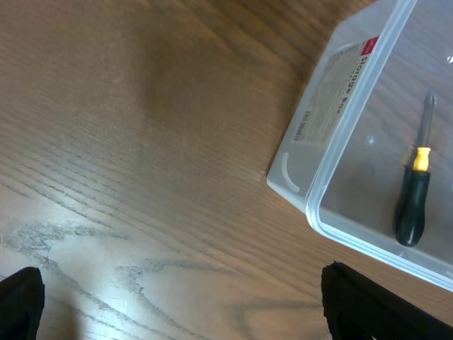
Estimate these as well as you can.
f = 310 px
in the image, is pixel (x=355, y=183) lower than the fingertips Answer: no
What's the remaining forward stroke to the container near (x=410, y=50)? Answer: 9.5in
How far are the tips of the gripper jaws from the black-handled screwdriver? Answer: 11.8in
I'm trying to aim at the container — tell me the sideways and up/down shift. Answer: right: 8.2in, up: 1.9in
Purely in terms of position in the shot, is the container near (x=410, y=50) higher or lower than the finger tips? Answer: higher
